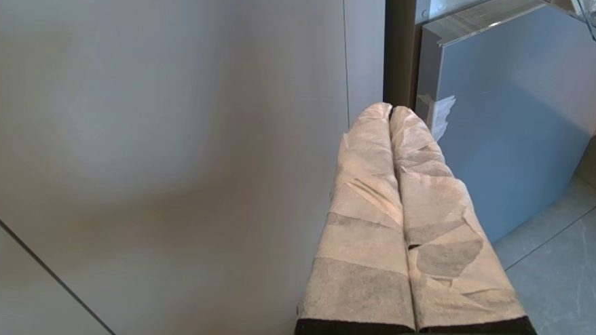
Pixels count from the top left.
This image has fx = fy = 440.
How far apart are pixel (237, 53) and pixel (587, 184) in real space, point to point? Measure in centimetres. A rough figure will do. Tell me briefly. About 127 cm, straight-line.
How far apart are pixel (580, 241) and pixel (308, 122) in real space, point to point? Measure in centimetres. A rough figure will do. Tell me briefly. About 99 cm, straight-line.
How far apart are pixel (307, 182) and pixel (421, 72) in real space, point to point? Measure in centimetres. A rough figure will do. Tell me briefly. About 27 cm, straight-line.
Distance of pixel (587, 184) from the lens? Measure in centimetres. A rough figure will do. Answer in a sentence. The depth is 132 cm.
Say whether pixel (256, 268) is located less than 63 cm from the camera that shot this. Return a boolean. False
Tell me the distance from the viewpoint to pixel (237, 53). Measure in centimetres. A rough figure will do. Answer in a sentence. Pixel (237, 53) sits about 54 cm away.
